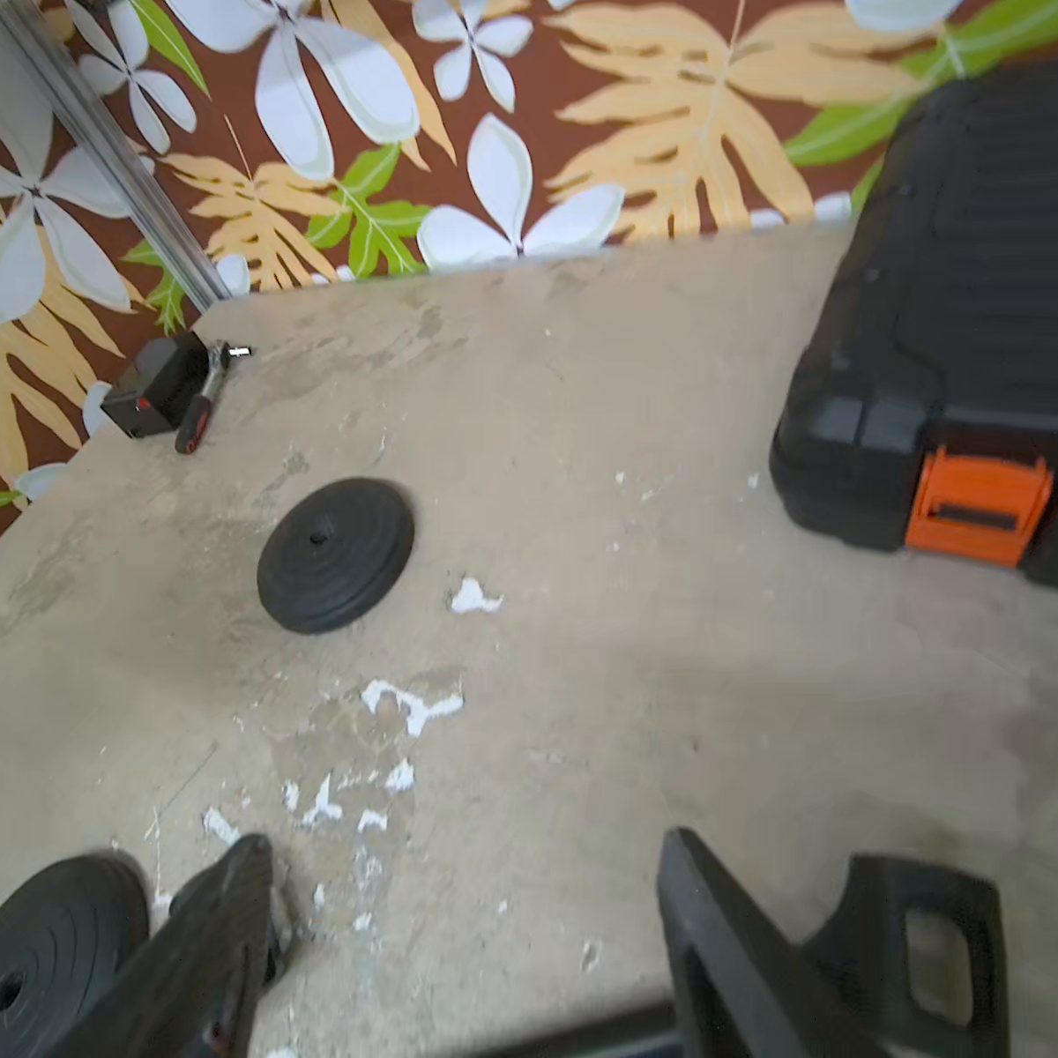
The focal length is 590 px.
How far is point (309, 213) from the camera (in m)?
0.68
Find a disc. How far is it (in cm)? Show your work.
Pixel: (338, 548)
Edge pixels: (273, 617), (398, 492)
Size in the image = √((398 - 273)² + (617 - 492)²) = 177 px
Actual size ≈ 10.9 cm
Depth = focal length · actual size / size in the image = 590 · 10.9 / 177 = 36.3 cm
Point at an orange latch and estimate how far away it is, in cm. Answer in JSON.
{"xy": [985, 497], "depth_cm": 21.4}
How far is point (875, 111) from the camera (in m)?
0.40
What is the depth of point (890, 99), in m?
0.39
